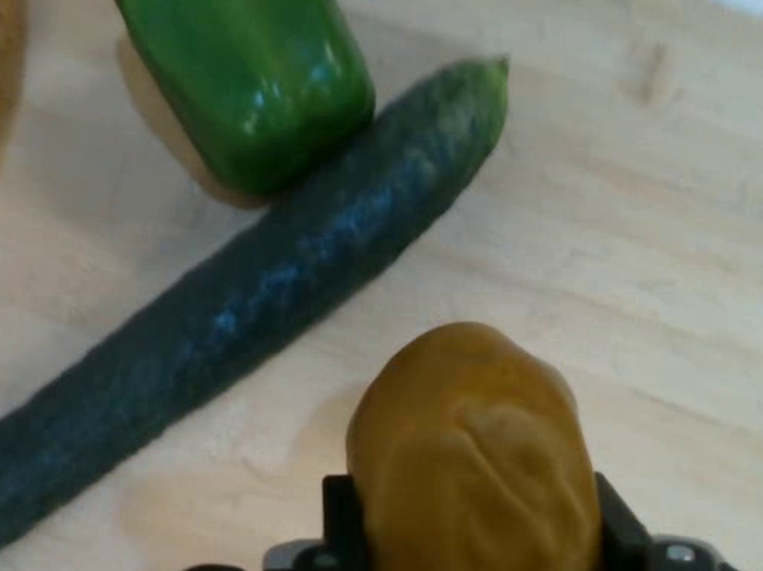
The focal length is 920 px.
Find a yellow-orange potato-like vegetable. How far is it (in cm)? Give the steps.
Location: (478, 480)
Edge pixels: (368, 534), (593, 474)
Size in the image = √((593 - 368)² + (534 - 474)²) = 233 px
Actual size ≈ 3.9 cm
Distance = focal length × actual size / size in the image = 920 × 3.9 / 233 = 15.4 cm
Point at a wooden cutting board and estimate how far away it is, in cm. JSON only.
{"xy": [660, 227], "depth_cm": 30.4}
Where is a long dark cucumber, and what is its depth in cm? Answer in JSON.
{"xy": [186, 344], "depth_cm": 28.2}
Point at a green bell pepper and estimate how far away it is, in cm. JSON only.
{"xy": [255, 69], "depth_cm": 28.1}
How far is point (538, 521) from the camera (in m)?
0.147
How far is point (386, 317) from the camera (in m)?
0.305
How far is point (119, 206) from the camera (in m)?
0.322
